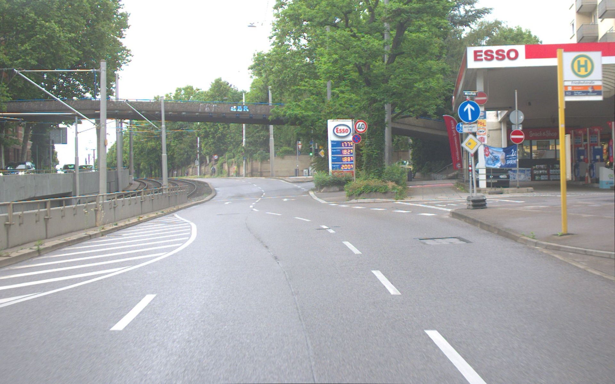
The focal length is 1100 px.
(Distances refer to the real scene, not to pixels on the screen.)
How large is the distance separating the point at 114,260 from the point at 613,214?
430 inches

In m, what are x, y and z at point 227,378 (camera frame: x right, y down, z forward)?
(-0.58, 1.41, 8.17)

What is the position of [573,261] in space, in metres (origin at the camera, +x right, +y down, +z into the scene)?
(4.15, 1.13, 16.99)

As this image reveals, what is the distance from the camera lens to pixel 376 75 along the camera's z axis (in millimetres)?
48237

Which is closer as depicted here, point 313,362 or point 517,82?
point 313,362

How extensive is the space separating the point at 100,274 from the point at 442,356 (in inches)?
331

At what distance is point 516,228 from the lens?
72.4ft

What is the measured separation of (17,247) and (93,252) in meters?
1.39

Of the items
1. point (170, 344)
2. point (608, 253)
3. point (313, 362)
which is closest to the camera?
point (313, 362)

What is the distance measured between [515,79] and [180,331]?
150 ft

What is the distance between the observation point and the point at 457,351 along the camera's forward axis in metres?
9.28

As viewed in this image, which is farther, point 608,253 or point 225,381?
point 608,253

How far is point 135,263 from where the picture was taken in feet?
60.0

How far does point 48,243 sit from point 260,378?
13.5 meters

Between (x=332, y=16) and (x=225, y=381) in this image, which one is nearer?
(x=225, y=381)

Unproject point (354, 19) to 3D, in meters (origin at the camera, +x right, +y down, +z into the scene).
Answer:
(2.13, -7.31, 47.80)

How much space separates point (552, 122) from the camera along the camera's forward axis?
75.8 meters

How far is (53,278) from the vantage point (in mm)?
15765

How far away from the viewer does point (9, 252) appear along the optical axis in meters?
18.8

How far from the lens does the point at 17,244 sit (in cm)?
2082

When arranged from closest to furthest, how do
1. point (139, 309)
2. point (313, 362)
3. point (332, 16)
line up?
point (313, 362), point (139, 309), point (332, 16)

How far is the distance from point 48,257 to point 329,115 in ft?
186

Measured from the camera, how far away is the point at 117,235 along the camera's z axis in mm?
26333
